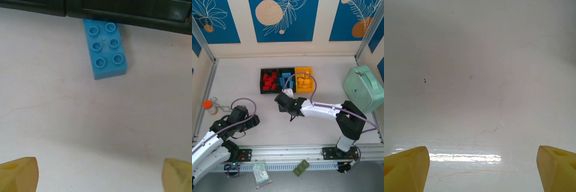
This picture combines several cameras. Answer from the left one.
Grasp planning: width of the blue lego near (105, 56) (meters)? Looks like 0.03 meters.
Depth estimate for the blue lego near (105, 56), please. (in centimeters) Roughly 18 centimeters from the viewpoint.
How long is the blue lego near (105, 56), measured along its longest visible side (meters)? My estimate is 0.05 meters.
